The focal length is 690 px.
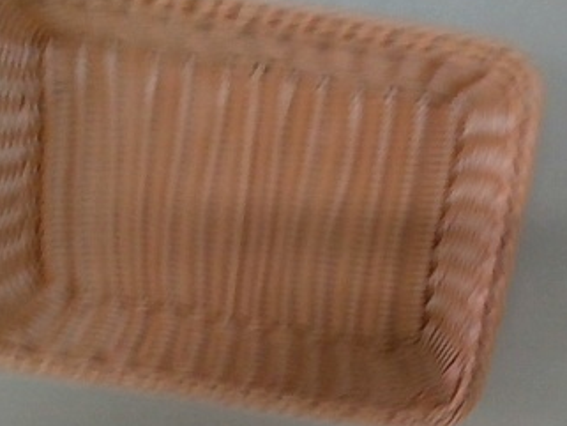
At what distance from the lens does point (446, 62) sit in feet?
1.28

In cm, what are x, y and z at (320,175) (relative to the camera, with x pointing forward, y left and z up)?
(45.9, -2.5, 2.4)

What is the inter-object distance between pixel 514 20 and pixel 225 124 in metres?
0.20

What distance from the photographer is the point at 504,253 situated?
0.40m

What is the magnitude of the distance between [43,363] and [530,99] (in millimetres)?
341

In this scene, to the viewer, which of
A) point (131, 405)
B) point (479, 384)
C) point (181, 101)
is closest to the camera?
point (479, 384)

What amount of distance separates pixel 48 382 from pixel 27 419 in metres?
0.04

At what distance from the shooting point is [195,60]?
1.487 feet

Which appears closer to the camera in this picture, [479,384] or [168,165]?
[479,384]

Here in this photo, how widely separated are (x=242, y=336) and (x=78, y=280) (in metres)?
0.12

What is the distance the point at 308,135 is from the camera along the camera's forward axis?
45.5 cm

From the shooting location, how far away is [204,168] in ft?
1.53

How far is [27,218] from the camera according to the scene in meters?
0.48

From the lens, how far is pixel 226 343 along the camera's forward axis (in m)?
0.47

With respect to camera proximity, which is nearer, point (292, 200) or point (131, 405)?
point (292, 200)

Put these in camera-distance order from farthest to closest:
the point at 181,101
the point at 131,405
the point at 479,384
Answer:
the point at 131,405 > the point at 181,101 > the point at 479,384

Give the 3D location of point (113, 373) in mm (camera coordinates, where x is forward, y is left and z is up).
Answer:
(443, 108, -103)

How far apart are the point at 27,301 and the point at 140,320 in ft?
0.25

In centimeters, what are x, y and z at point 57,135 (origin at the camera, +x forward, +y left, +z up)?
(47.3, 14.8, 5.0)

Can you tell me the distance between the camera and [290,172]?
0.46m

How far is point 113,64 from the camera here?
0.46m

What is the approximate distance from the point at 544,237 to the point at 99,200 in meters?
0.30

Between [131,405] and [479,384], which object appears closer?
[479,384]
